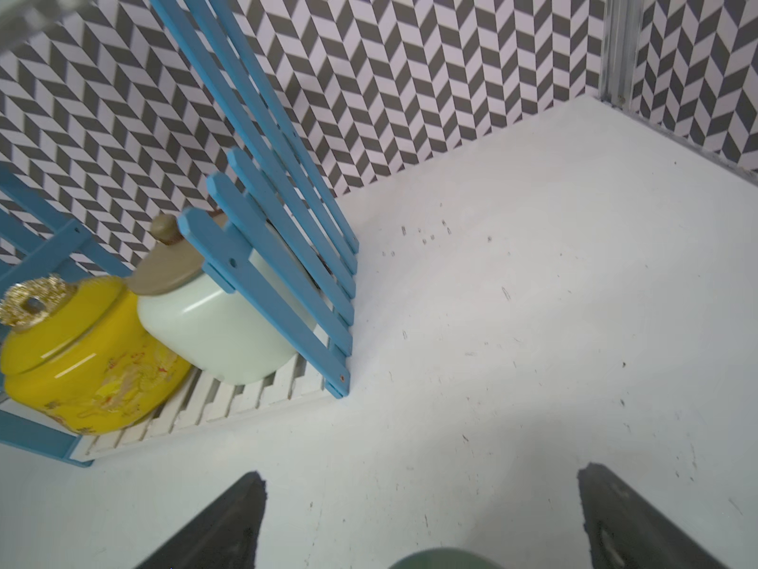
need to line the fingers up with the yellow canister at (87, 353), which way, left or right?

Left

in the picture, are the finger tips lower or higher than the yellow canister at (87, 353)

Lower

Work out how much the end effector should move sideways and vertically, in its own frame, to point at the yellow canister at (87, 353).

25.6cm left, then 6.3cm down

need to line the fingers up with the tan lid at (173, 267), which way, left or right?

Left

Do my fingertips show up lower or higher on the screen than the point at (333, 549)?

Higher

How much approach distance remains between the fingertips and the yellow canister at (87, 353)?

Around 14.4cm

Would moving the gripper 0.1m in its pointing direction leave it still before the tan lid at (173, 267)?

Yes

